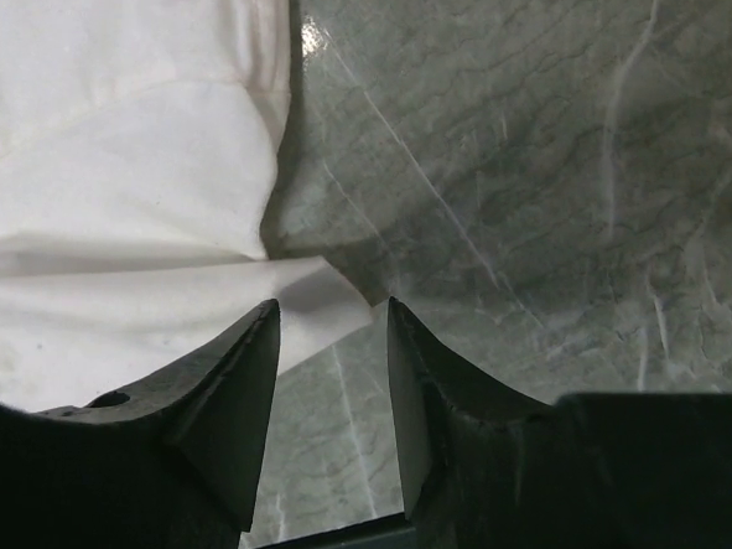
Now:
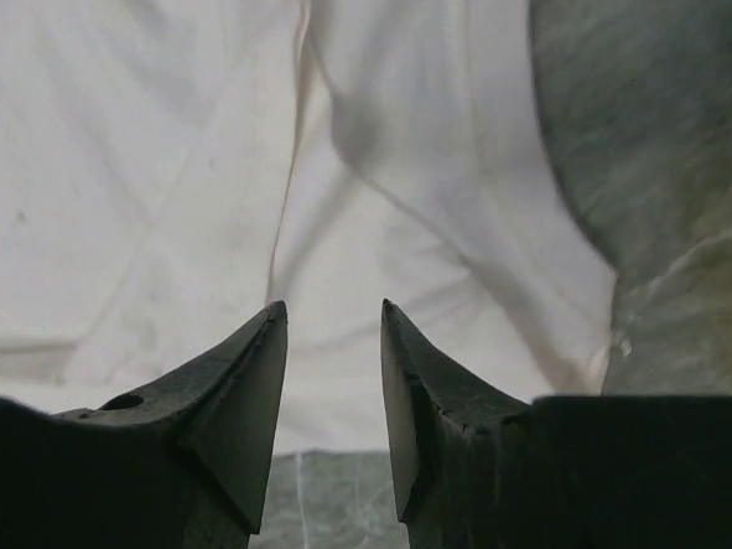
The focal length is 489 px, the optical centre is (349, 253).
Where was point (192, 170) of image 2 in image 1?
out of view
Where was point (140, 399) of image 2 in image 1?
on the gripper
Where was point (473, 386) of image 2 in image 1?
on the gripper
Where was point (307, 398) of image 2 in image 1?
out of view
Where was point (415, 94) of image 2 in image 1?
out of view
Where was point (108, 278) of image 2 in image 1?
out of view
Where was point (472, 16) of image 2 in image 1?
out of view
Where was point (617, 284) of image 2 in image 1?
out of view
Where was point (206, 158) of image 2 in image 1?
out of view
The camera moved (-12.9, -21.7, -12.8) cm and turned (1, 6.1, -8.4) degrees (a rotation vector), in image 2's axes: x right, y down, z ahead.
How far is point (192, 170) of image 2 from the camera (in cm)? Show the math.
Same point in image 1: out of view, so can't triangulate
Depth ≈ 22.1 cm
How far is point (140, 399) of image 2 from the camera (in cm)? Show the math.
Same point in image 1: it moves with the camera, so can't triangulate
Depth ≈ 7.8 cm
